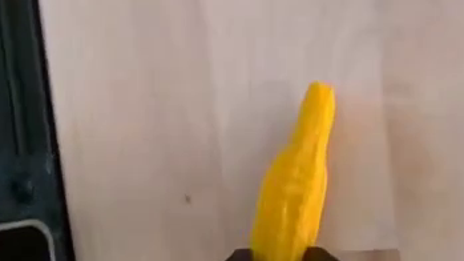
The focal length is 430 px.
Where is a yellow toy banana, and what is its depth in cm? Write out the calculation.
Pixel: (291, 199)
Edges: (257, 206), (319, 219)
Span in pixels = sqrt((319 - 257)^2 + (219 - 206)^2) = 63 px
Real span ≈ 1.5 cm
Depth = focal length * real span / span in pixels = 430 * 1.5 / 63 = 10.2 cm
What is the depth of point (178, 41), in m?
0.118
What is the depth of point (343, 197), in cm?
11.0
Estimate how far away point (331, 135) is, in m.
0.109
